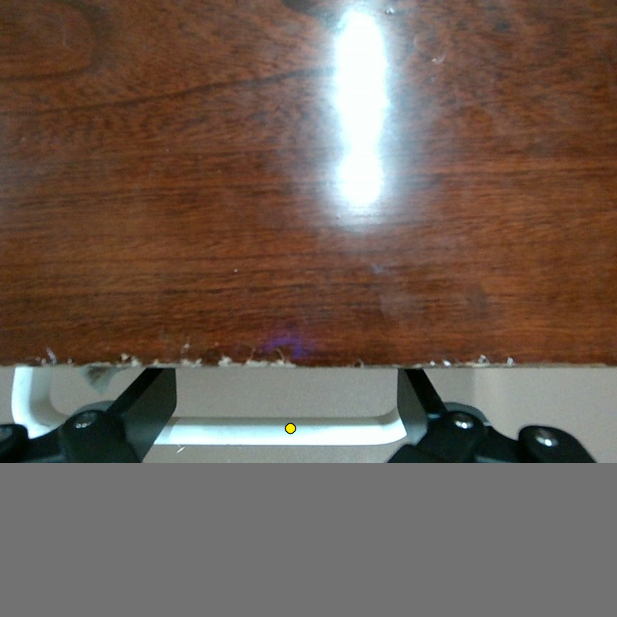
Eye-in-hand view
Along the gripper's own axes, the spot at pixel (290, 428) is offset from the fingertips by 0 cm to the right, 1 cm down and 2 cm back.
